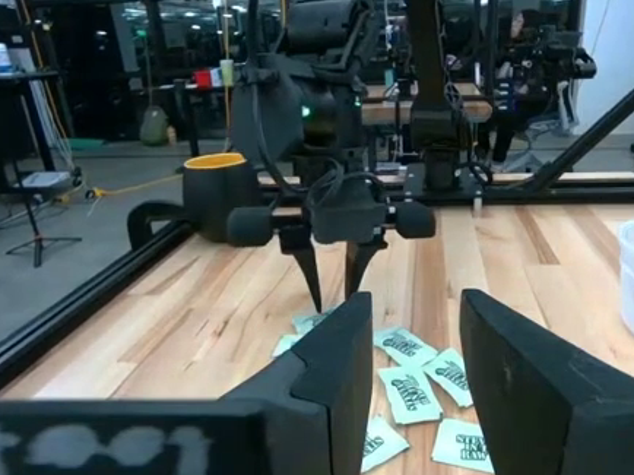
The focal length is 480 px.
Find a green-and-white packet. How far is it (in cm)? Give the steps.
Position in the image: (414, 402)
Edges: (389, 400), (430, 387)
Size in the image = sqrt((430 - 389)^2 + (400 - 387)^2) = 43 px
Physical size: about 3.3 cm
Depth = focal length * physical size / size in the image = 480 * 3.3 / 43 = 36.8 cm
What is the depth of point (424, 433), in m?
0.314
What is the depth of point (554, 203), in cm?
73.9
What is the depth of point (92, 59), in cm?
420.6
